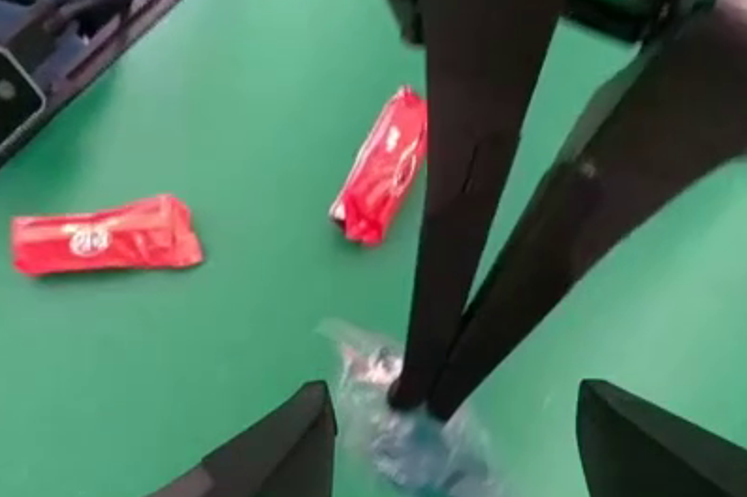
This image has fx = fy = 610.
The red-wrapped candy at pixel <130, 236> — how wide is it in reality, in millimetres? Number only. 27
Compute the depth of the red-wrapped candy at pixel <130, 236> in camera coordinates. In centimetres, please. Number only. 28.7
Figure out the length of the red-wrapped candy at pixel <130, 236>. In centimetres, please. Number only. 8.2
